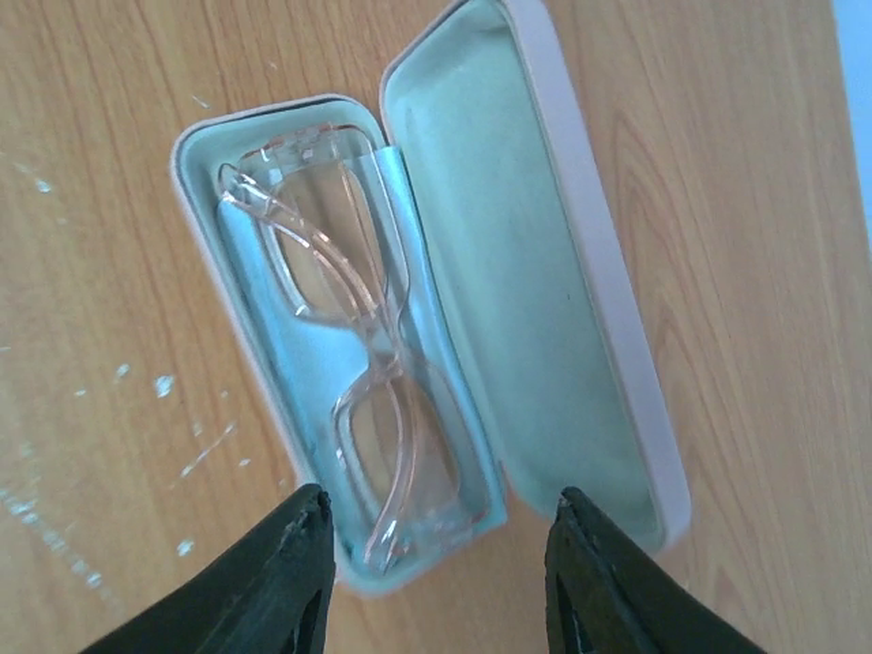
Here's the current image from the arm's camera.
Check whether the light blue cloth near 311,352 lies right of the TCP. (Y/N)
N
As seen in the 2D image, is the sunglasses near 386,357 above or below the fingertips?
above
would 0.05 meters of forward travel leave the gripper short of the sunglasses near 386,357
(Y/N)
Y
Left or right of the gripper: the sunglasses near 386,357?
left
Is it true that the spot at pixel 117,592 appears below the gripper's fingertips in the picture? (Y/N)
Y
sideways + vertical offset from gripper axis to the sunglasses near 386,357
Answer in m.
0.020 meters left, 0.023 meters down
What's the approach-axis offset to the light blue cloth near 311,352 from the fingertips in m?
roughly 0.084 meters
